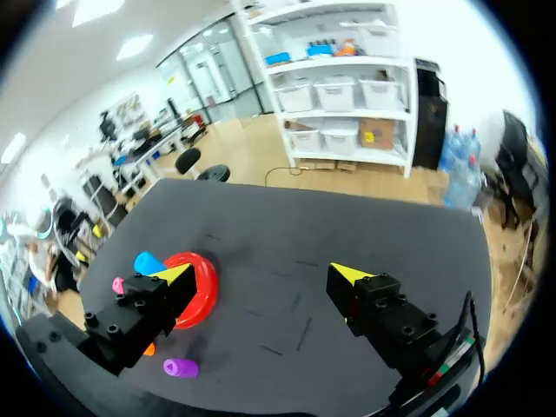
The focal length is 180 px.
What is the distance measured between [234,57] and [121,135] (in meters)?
2.995

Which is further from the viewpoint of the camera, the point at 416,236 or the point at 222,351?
the point at 416,236

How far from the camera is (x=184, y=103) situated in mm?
4009

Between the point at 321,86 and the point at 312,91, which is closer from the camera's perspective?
the point at 321,86

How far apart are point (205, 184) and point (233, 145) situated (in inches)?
88.91

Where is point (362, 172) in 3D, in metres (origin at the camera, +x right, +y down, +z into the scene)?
(0.853, -0.275, 1.481)

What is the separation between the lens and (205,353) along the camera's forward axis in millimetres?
219

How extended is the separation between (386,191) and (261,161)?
54.69 inches

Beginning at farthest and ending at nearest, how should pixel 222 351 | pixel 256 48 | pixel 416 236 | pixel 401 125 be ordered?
pixel 401 125 → pixel 256 48 → pixel 416 236 → pixel 222 351

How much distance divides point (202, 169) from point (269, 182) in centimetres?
114.3

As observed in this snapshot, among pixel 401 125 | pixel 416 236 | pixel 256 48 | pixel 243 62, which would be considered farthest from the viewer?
pixel 243 62

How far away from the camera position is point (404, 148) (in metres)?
1.285

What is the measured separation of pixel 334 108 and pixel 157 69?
5053mm

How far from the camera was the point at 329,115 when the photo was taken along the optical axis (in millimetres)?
1238

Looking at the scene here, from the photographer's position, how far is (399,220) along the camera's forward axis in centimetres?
29.2

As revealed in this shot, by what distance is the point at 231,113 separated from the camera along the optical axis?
12.457ft

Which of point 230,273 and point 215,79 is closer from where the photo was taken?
point 230,273

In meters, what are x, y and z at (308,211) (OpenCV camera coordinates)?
(0.088, 0.018, 0.386)

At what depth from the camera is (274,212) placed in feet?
1.361

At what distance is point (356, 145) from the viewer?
1.472 metres

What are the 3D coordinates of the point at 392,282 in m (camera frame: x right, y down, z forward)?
(0.058, 0.037, 0.065)

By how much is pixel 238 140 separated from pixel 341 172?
6.010ft

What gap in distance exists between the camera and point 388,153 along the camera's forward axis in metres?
1.314
